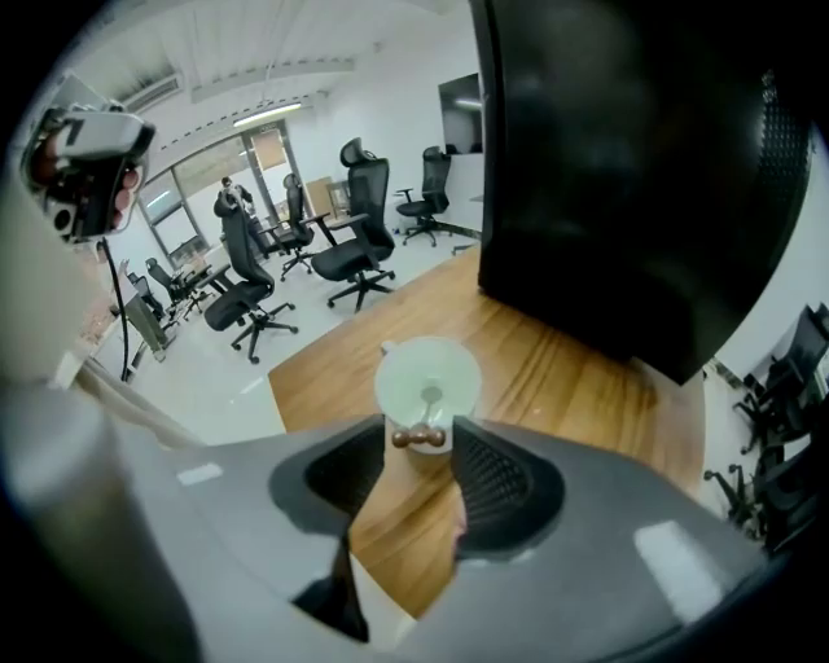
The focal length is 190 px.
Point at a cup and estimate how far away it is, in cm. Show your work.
Position in the image: (428, 378)
Edge pixels: (376, 395), (479, 395)
Span in pixels = 479 - 376 = 103 px
True span ≈ 7.5 cm
Depth = focal length * true span / span in pixels = 190 * 7.5 / 103 = 13.8 cm
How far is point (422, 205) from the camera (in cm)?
207.8
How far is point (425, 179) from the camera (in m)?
2.036
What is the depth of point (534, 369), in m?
0.230
